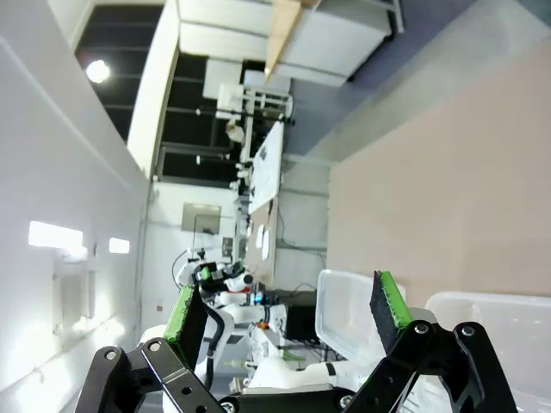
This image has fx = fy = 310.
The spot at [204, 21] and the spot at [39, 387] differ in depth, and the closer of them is the spot at [39, 387].
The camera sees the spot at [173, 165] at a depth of 18.0 feet.
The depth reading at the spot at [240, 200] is 17.3 feet.
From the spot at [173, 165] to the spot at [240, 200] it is 4.7 feet.
